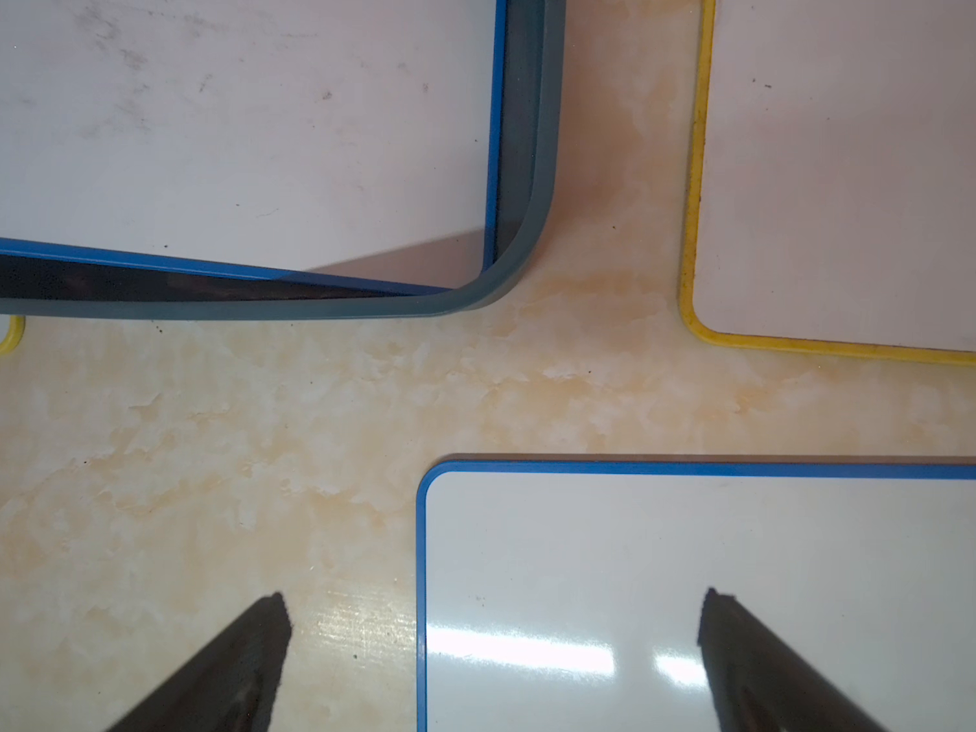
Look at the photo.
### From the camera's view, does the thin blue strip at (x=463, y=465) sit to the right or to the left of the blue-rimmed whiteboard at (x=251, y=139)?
Right

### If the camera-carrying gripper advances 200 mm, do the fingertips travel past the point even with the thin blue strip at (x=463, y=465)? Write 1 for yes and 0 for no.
1

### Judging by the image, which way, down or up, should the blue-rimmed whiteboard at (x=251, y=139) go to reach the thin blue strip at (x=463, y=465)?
Down

